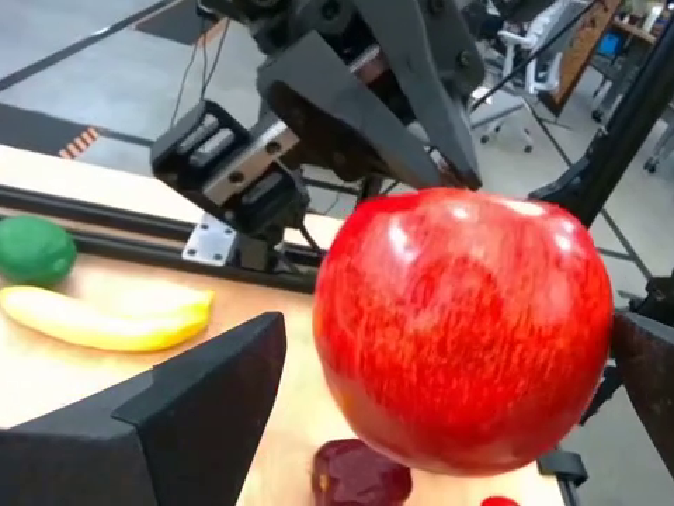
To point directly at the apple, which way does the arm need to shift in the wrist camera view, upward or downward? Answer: Go up to aim at the apple.
